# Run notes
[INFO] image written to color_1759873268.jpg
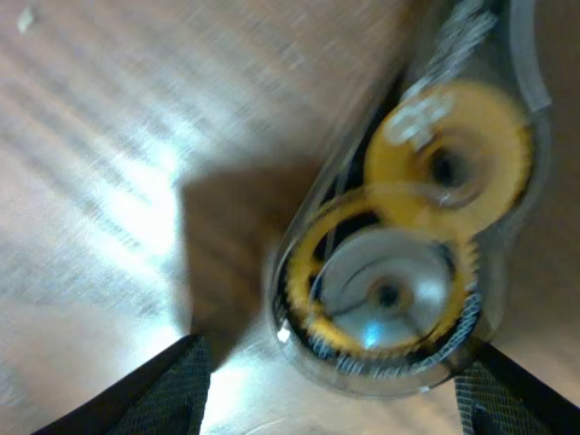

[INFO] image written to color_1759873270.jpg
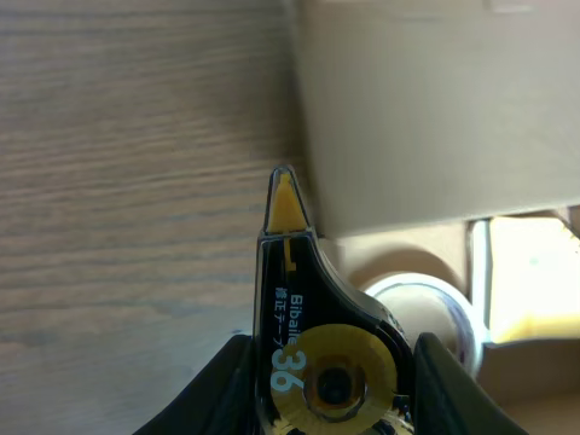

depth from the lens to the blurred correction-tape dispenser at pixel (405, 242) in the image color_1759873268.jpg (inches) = 3
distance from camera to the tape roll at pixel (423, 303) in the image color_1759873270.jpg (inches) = 10
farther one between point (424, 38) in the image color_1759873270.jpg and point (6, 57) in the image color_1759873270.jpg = point (6, 57) in the image color_1759873270.jpg
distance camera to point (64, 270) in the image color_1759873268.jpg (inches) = 4
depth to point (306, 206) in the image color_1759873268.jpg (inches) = 3
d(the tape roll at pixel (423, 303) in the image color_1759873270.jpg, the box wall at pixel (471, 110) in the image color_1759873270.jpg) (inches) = 5
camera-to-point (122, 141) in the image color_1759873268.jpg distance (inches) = 3
